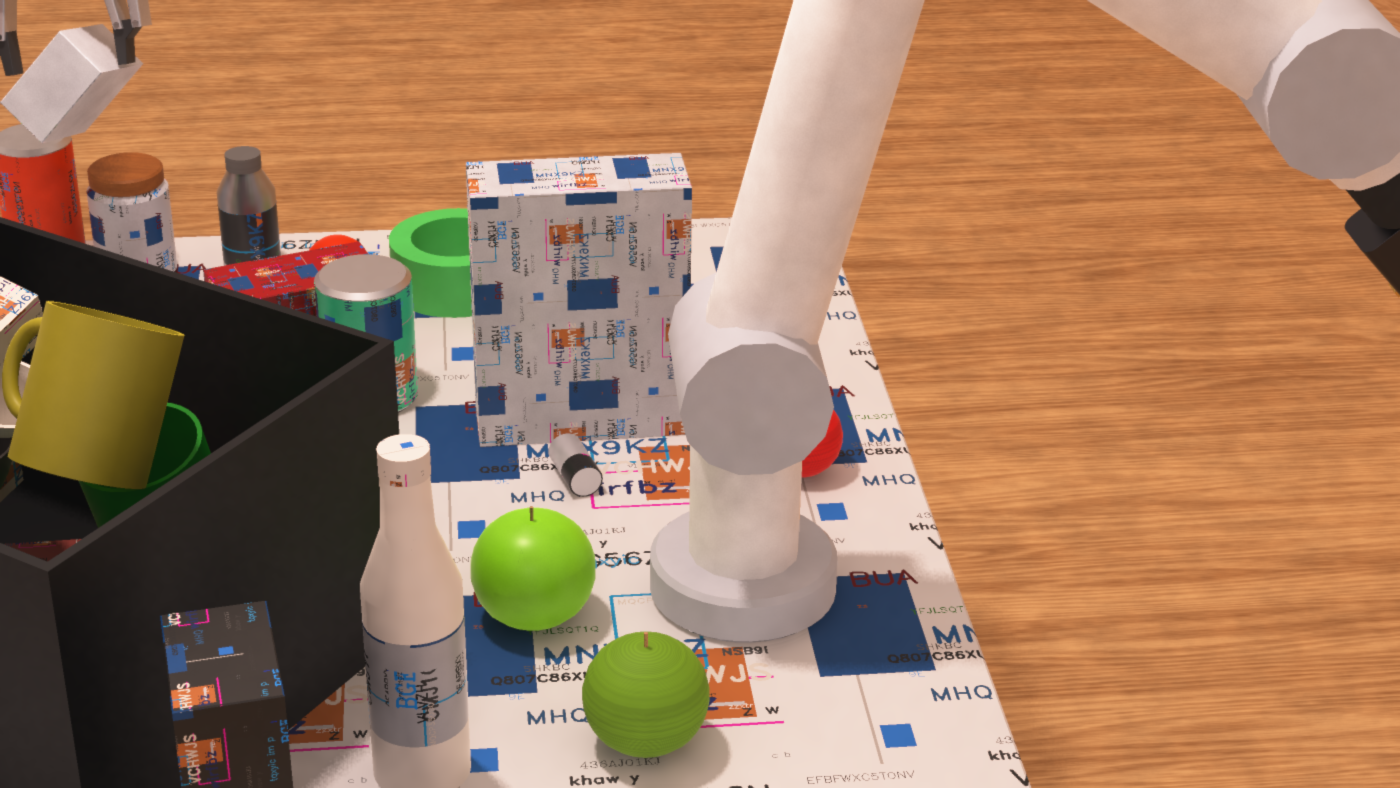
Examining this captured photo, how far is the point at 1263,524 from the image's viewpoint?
2793 mm

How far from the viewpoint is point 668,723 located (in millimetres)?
1399

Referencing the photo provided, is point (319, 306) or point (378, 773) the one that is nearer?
point (378, 773)

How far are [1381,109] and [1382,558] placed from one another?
4.807 ft

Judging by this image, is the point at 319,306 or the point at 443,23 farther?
the point at 443,23

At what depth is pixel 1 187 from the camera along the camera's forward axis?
6.398ft

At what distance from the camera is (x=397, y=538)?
1322mm

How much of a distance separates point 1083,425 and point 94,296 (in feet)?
5.562

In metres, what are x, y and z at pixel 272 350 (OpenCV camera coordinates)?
(-0.277, -0.028, 1.494)

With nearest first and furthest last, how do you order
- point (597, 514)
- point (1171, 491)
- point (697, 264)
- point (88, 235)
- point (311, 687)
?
point (311, 687), point (597, 514), point (697, 264), point (1171, 491), point (88, 235)

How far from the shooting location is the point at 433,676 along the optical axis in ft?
4.452

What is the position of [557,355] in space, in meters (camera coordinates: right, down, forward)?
(-0.107, -0.029, 1.726)

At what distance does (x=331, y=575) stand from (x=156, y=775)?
0.173m

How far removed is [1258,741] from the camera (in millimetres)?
2428

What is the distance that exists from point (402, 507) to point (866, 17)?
393 mm

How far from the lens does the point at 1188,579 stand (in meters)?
2.688

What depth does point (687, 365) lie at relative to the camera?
1465 millimetres
